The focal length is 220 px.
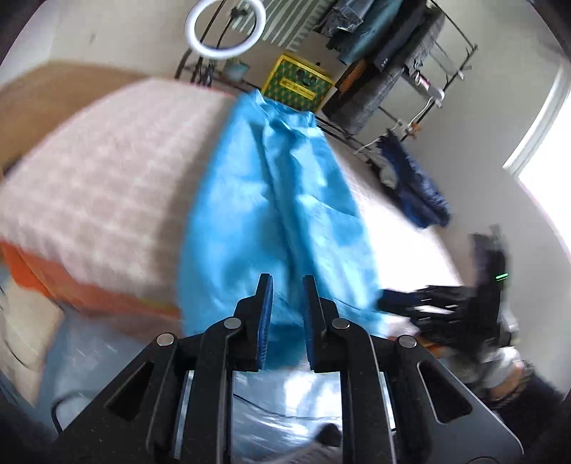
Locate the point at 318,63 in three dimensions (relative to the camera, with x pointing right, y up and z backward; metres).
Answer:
(0.186, 0.946, -1.012)

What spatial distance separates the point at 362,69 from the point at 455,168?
0.97 metres

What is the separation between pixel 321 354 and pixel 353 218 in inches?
12.28

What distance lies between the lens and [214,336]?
67 millimetres

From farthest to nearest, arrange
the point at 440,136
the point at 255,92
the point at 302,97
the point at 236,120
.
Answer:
the point at 440,136
the point at 302,97
the point at 255,92
the point at 236,120

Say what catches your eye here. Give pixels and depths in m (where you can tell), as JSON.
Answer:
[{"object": "clothes rack", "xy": [392, 53], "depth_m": 0.702}, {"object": "ring light", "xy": [221, 30]}]

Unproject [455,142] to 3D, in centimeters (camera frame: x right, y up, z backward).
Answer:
(129.4, 64.6, -122.2)

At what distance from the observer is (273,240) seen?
26.5cm

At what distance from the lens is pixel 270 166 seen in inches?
14.98

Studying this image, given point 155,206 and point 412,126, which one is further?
point 412,126

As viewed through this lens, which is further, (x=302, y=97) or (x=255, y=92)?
(x=302, y=97)

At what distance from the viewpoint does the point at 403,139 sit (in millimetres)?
1336

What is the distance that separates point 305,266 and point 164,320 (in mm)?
160

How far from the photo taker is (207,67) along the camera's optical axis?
1.822ft

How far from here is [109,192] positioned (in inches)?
8.34

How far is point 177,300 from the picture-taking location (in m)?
0.18

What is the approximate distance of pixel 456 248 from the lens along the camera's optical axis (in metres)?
1.10

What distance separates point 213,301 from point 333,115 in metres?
1.17
